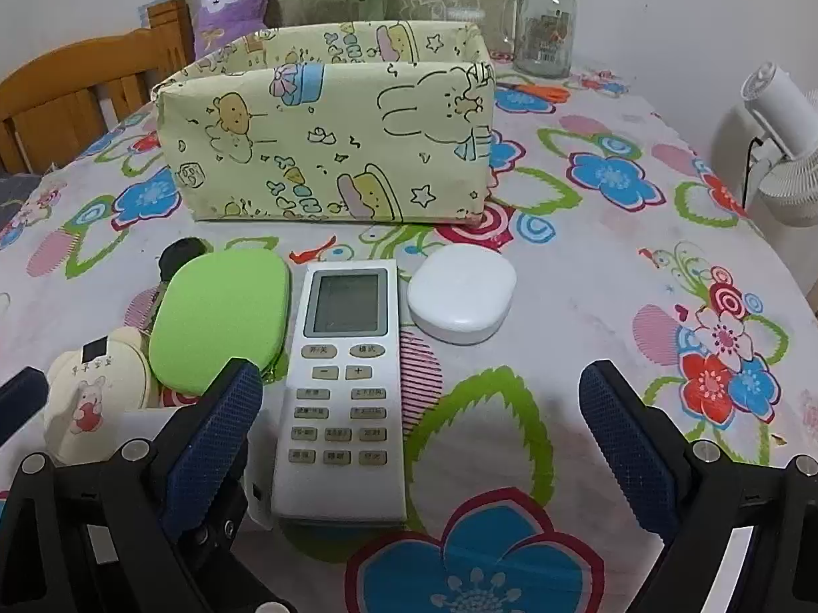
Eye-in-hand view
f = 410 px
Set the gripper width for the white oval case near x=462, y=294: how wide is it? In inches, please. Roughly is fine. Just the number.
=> 2
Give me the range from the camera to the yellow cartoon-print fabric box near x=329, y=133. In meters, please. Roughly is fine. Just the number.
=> 0.20
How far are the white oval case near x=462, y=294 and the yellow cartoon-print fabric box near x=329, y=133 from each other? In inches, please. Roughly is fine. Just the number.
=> 4
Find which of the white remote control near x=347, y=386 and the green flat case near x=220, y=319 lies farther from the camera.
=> green flat case
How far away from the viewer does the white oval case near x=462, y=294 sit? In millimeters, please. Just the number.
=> 182
